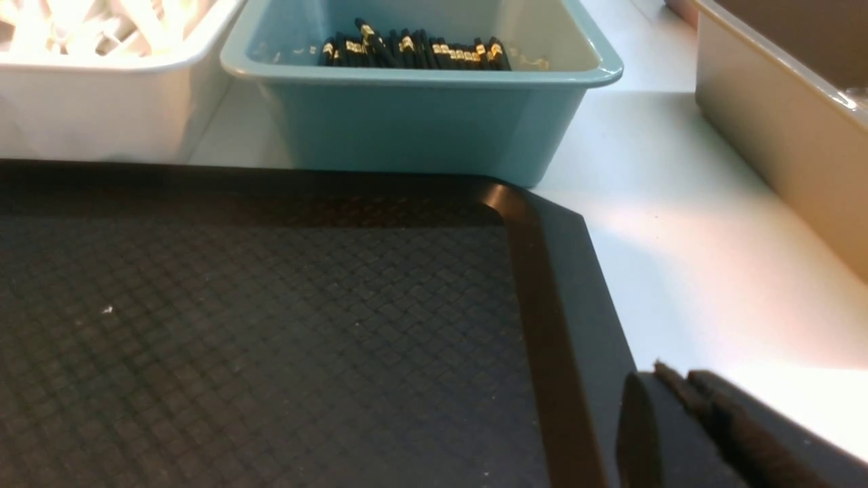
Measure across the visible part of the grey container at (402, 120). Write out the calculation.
Physical span ≈ 18.9 cm
Edges: (262, 93), (584, 93)
Span in the image = 584 − 262 = 322 px
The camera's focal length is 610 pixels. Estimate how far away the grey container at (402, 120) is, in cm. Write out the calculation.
Distance from the camera = focal length × physical span ÷ span in the image = 610 × 18.9 ÷ 322 = 35.8 cm
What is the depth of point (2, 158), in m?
0.39
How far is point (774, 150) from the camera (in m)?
0.43
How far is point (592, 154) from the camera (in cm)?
47.7
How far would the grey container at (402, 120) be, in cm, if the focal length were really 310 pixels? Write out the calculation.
Distance from the camera = focal length × physical span ÷ span in the image = 310 × 18.9 ÷ 322 = 18.2 cm
